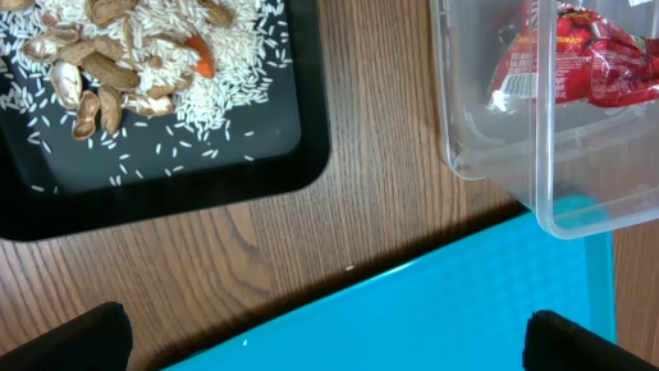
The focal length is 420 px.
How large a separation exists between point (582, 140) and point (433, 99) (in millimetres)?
129

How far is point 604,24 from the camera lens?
265mm

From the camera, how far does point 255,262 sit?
0.294 meters

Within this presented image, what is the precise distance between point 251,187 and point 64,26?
13.0 cm

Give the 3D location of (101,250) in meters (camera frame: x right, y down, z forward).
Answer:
(-0.145, 0.041, 0.265)

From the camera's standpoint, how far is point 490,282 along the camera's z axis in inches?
13.83

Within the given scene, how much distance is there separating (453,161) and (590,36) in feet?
0.384

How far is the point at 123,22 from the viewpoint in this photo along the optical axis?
0.682 feet

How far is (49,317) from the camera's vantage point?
0.271m

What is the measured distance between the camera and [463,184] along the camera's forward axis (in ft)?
1.030

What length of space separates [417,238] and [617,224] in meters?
0.133

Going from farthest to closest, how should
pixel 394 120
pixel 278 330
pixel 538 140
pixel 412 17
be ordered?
pixel 278 330 → pixel 394 120 → pixel 412 17 → pixel 538 140

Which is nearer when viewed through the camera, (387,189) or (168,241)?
(168,241)

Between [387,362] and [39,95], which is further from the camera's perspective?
[387,362]

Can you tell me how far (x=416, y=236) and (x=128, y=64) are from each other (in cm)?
22.6

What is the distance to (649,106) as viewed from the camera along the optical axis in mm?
324

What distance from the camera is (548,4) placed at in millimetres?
179

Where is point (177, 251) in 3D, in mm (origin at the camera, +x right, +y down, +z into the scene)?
(-101, 44, 277)

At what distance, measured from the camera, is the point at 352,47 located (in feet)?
0.851

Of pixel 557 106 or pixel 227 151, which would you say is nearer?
pixel 227 151

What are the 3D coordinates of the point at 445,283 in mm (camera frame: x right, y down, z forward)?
(95, 80, 340)

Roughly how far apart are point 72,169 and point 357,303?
21.7cm

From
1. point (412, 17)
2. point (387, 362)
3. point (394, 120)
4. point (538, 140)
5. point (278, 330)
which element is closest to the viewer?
point (538, 140)
